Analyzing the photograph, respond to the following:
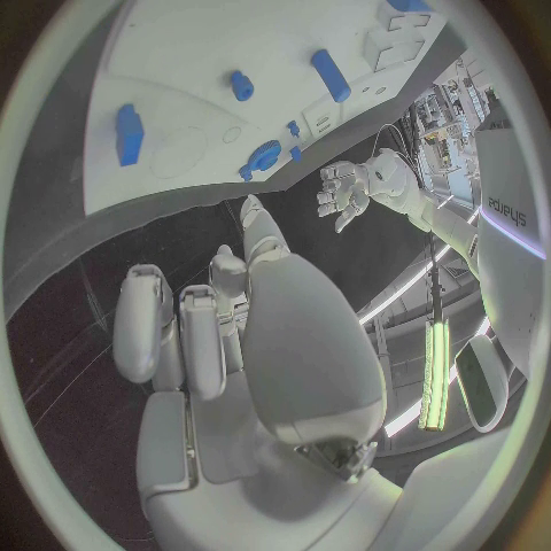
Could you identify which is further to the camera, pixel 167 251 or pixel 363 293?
pixel 363 293

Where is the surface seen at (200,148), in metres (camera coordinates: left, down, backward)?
(0.075, -0.108, -0.134)

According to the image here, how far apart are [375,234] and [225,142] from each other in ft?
4.212

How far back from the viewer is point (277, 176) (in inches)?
17.70

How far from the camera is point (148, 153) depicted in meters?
0.089

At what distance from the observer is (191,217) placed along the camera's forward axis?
685 millimetres

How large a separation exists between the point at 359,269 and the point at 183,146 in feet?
4.378

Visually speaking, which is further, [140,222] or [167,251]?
[167,251]

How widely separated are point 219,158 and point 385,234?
1.349 m

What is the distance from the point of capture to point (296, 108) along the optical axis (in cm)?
15.6

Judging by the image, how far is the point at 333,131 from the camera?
0.954 feet

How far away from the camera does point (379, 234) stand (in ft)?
3.467

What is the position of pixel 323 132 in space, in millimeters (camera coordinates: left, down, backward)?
(-107, -232, -253)

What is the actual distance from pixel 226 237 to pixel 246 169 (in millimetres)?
645

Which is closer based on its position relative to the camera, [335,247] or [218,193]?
[218,193]

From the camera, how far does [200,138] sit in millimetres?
120

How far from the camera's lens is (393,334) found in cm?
236.6

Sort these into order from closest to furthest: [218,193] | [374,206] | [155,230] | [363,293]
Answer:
[218,193]
[155,230]
[374,206]
[363,293]

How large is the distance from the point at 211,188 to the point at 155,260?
51.5cm

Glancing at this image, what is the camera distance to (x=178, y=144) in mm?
107

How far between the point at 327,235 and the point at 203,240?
827 millimetres

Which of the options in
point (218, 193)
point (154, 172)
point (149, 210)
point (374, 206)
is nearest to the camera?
point (154, 172)

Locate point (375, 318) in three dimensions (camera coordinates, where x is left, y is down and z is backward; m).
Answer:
(-2.043, 0.674, -2.549)
